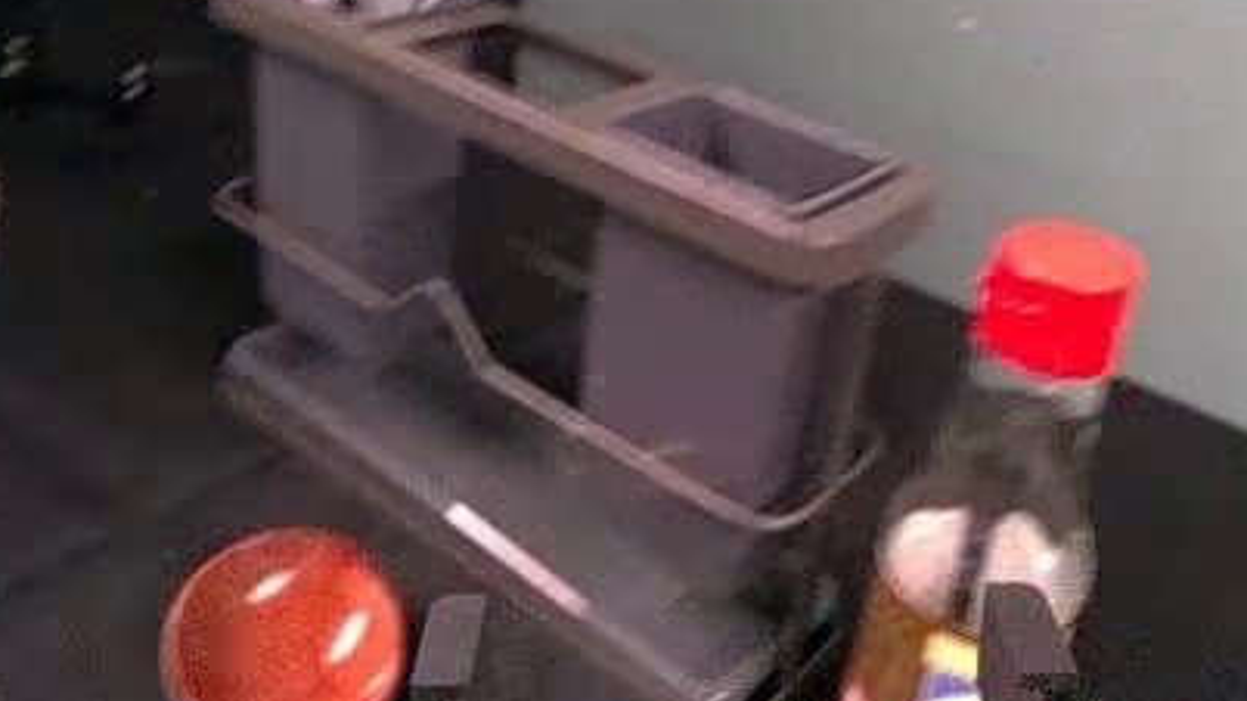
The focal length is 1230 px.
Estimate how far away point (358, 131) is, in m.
0.38
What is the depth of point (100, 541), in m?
0.38
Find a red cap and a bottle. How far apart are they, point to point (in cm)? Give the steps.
Red cap: pixel (1059, 286), depth: about 24.3 cm
Bottle: pixel (997, 510), depth: about 26.8 cm
Difference across the image: about 5.2 cm
Depth difference = 26.8 - 24.3 = 2.5 cm
Distance = sqrt(difference across the image^2 + depth difference^2) = sqrt(5.2^2 + 2.5^2) = 5.8 cm
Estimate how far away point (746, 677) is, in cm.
34.2
